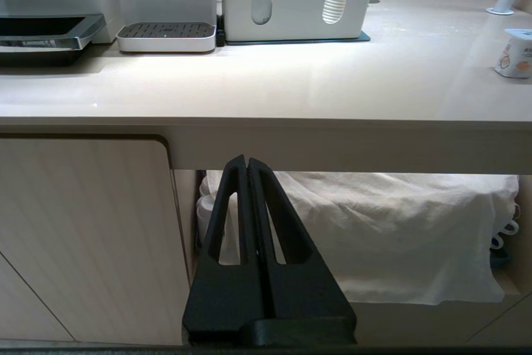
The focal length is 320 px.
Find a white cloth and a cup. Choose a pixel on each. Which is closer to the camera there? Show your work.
White cloth: pixel (386, 231), depth ≈ 75.7 cm
Cup: pixel (514, 57), depth ≈ 50.8 cm
Comparison: 50.8 < 75.7
Closer: cup
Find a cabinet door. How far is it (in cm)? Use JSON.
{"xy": [41, 236], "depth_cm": 64.6}
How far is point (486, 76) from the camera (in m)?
0.528
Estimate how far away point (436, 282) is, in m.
0.771
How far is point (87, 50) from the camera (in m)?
0.631
